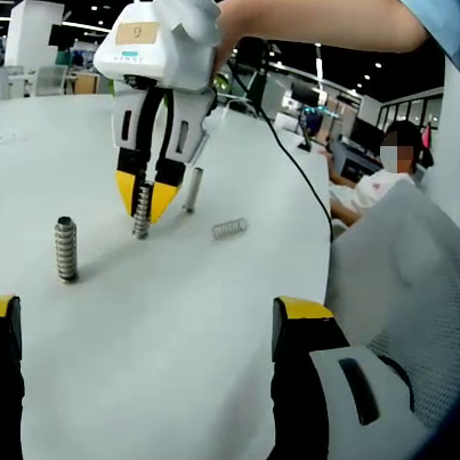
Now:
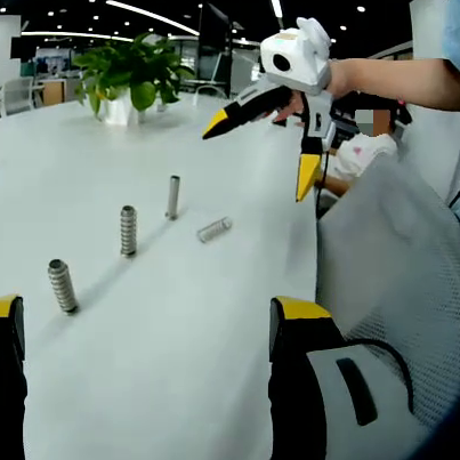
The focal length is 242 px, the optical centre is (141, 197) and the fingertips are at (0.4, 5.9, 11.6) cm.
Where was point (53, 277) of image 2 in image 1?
[59, 235]
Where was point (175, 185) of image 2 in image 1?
[197, 177]
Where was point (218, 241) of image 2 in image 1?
[232, 240]
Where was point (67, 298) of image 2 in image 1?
[69, 263]
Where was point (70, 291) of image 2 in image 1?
[73, 257]
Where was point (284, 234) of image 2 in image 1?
[298, 246]
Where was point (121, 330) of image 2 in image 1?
[121, 308]
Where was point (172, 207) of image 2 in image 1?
[191, 199]
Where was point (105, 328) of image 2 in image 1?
[104, 303]
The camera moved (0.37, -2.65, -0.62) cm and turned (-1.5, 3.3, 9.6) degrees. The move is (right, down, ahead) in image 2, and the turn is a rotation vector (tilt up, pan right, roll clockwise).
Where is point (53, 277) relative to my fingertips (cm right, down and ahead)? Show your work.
Match in image 1: (59, 235)
Lens distortion: too large to triangulate
Depth ≈ 15.9 cm
Right of the camera ≈ -6.3 cm
Down from the camera ≈ 5.8 cm
From the fingertips = (right, down, depth) - fingertips = (-6.3, 5.8, 15.9) - (0.4, 5.9, 11.6) = (-6.7, -0.1, 4.3) cm
Between the fingers? no
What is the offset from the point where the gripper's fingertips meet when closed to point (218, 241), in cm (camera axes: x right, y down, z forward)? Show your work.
Match in image 1: (232, 240)
Lens distortion: small
With the camera's turn undone = (232, 240) rotated by (1.5, -3.3, -9.6) degrees = (221, 218)
Disparity in y = 218 - 241 = -23 px
Pixels from centre = 218 - 197 = 21 px
Depth = (focal length * move down - pixels from centre * move ahead) / disparity = (242 * (-2.65) - 21 * (-0.62)) / (-23) = (-641.3 - (-13.02)) / (-23) = -628.28 / (-23) = 27.3 cm
Right of the camera ≈ 9.2 cm
Down from the camera ≈ 5.2 cm
From the fingertips = (right, down, depth) - fingertips = (9.2, 5.2, 27.3) - (0.4, 5.9, 11.6) = (8.8, -0.7, 15.7) cm
Between the fingers? no
